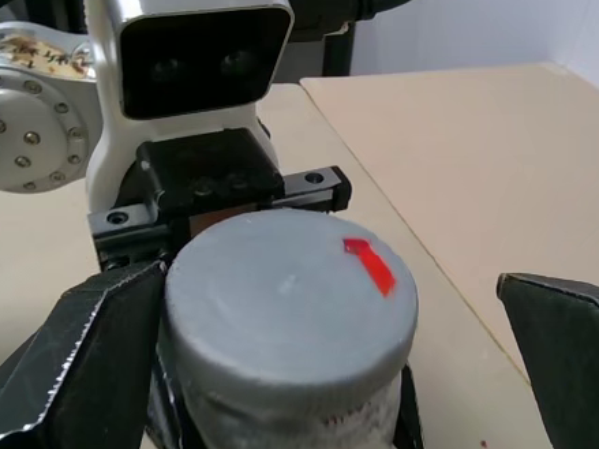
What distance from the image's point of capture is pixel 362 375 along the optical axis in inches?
3.42

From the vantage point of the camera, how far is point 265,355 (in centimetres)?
8.7

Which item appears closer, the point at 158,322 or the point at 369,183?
the point at 158,322

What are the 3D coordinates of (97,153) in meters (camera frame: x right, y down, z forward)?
(-0.059, -0.021, 0.157)

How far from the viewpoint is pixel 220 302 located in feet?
0.32

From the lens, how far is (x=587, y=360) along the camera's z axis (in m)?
0.08

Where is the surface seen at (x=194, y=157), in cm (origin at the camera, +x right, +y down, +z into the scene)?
(-2.9, -1.8, 14.8)

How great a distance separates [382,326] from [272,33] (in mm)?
73

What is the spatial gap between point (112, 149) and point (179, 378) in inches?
3.02

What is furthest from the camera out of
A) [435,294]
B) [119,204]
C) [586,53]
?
[586,53]

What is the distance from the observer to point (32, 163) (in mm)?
209

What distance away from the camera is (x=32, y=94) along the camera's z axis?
0.630ft

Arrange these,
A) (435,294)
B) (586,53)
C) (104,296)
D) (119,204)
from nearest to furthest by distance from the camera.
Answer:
(104,296)
(119,204)
(435,294)
(586,53)

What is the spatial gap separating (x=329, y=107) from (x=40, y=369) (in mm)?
570

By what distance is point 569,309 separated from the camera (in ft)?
0.27

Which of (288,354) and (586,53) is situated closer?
(288,354)

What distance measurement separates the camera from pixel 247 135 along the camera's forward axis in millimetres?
159

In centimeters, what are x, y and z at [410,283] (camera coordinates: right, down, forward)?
(2.1, 1.1, 10.3)

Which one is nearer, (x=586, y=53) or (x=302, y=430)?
(x=302, y=430)

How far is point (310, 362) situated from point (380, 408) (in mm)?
21

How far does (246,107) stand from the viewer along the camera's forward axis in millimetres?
155

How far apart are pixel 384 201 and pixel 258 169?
13.02 inches
